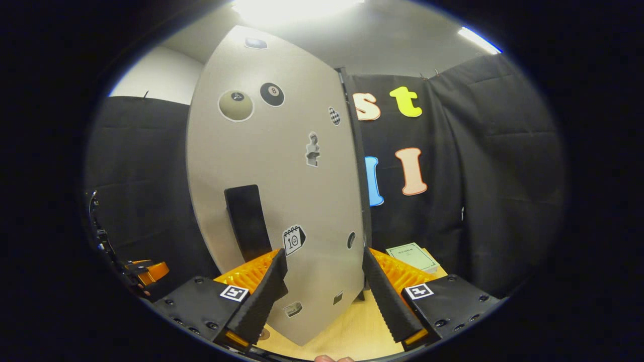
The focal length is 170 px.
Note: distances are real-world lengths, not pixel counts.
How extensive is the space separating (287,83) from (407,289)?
1.015 feet

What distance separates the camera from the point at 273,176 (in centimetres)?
18.7

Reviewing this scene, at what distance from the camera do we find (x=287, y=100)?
0.207 metres

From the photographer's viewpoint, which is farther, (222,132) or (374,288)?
(222,132)

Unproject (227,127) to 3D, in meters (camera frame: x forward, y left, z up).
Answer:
(0.136, 0.099, 0.067)

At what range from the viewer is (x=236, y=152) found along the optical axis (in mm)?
147

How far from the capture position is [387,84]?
825 mm

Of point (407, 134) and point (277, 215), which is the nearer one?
point (277, 215)

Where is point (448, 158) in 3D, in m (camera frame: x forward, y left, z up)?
(0.749, -0.766, 0.185)

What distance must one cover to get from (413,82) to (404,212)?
1.057m

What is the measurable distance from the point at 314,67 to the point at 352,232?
1.445ft

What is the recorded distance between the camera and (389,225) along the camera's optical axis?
2.813 ft

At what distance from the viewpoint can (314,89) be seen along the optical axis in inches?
10.33

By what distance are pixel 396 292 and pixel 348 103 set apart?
1.419ft

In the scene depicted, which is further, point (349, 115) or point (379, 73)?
point (379, 73)

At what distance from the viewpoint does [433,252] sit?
2.601 feet

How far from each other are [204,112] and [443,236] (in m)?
1.198

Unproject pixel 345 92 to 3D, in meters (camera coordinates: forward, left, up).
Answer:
(0.368, -0.061, 0.286)

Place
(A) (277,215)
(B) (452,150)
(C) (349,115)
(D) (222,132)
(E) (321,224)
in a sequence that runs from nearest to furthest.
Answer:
(D) (222,132), (A) (277,215), (E) (321,224), (C) (349,115), (B) (452,150)

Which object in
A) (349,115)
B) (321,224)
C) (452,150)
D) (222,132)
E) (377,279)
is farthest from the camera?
(452,150)

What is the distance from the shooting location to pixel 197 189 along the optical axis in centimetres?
11.2

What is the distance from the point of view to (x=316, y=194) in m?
0.255

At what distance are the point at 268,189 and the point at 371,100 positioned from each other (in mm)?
953
